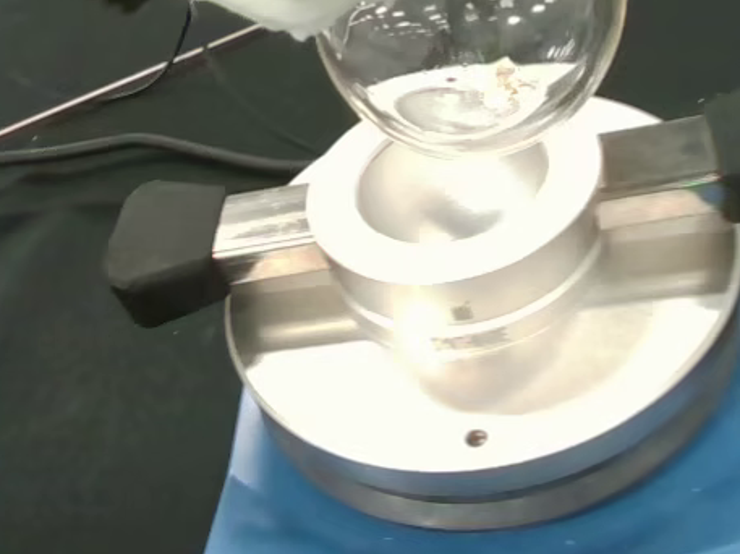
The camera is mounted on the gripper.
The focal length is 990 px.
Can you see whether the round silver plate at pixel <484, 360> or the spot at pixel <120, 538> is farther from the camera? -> The spot at pixel <120, 538>.
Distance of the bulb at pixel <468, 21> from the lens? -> 0.216 m.
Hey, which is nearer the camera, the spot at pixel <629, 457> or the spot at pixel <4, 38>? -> The spot at pixel <629, 457>.
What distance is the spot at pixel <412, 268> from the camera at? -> 0.236 m.
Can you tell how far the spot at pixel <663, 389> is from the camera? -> 0.225 m.
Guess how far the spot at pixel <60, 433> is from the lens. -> 0.397 m.
